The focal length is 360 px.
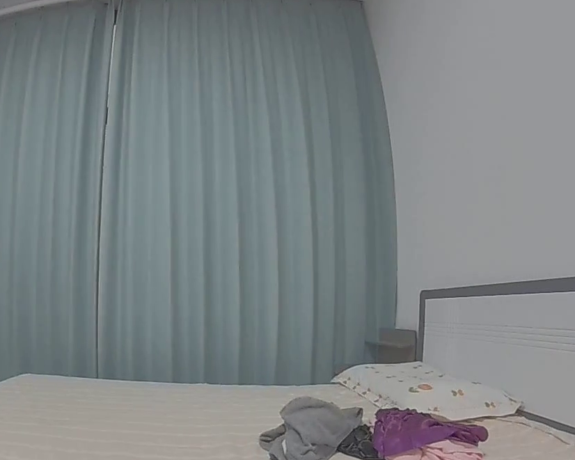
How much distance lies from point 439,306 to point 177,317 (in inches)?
51.24

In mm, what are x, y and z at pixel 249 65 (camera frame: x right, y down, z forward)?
(-187, -1023, 2261)

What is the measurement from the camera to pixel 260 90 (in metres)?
2.230

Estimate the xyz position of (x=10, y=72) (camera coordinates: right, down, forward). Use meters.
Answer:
(-1.714, -1.193, 1.934)

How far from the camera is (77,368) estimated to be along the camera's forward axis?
1.621 m

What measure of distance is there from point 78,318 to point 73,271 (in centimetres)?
26.7

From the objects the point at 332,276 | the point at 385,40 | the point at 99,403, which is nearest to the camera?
the point at 99,403

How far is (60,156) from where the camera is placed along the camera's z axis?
6.134 feet

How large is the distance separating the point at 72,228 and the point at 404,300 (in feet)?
6.274

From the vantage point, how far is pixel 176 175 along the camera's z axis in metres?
1.995

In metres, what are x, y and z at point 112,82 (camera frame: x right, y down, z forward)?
(-0.994, -0.959, 2.042)

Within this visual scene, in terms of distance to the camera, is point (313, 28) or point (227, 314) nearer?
point (227, 314)

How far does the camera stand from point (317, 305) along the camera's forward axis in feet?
6.668

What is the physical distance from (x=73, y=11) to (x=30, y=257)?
177.6 centimetres

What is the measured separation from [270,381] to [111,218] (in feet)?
4.145

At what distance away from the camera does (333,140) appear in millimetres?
2253

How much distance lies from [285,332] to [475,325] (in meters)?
0.952

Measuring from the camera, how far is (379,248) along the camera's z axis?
2190 mm

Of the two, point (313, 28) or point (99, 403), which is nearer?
point (99, 403)

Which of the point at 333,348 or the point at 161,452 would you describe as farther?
the point at 333,348

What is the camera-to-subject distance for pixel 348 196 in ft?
7.213

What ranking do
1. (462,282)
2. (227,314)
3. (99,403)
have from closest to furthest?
(99,403) → (462,282) → (227,314)

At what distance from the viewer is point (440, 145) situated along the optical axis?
5.982 feet
